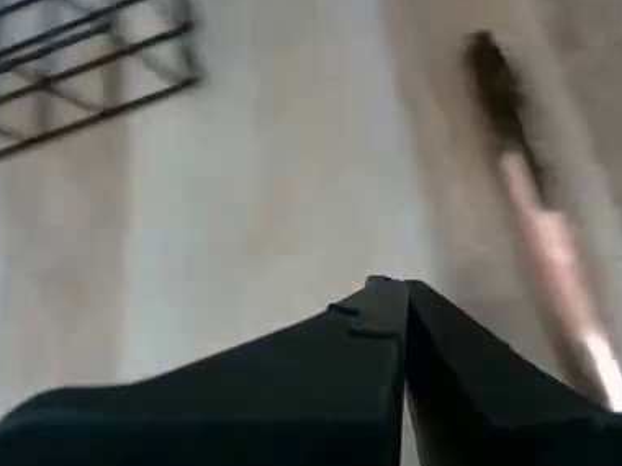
What depth does the camera see the spot at (100, 381) at in cm? A rough figure will do. Format: JSON
=> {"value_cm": 15}
I want to know how far the spot at (139, 115) is from the camera. Measure in cm. A rough figure will do. Format: JSON
=> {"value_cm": 18}
What distance is the spot at (572, 283) from the camera at in cm? A rough figure will do. Format: JSON
=> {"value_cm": 12}
What's the depth to the spot at (329, 221) in cm? A rough figure will do. Format: JSON
=> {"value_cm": 14}
What's the depth of the spot at (210, 107) in this frame in cm? A rough figure will do. Format: JSON
=> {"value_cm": 17}
